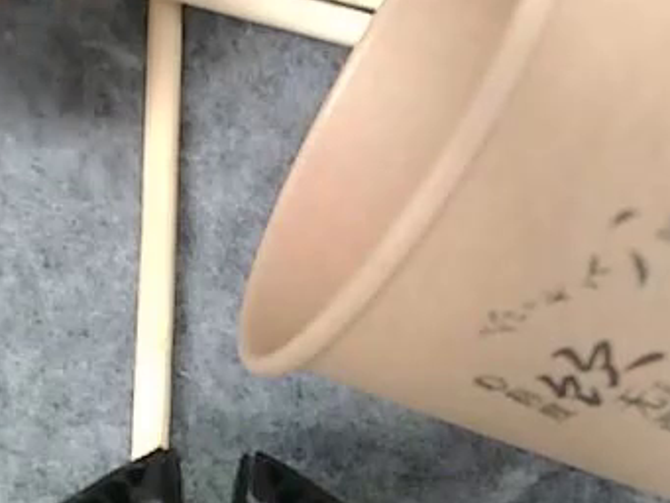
| the spot at pixel (560,152) depth from viewpoint | 85 mm |
| the spot at pixel (547,391) depth value | 99 mm |
| excess range of the spot at pixel (185,476) relative to the spot at pixel (140,484) | 21 mm |
| the spot at pixel (419,490) depth | 145 mm |
| viewer distance to the spot at pixel (268,103) | 154 mm |
| range to the spot at pixel (67,393) | 136 mm |
| d(the spot at pixel (547,391), the spot at pixel (560,152)) | 29 mm |
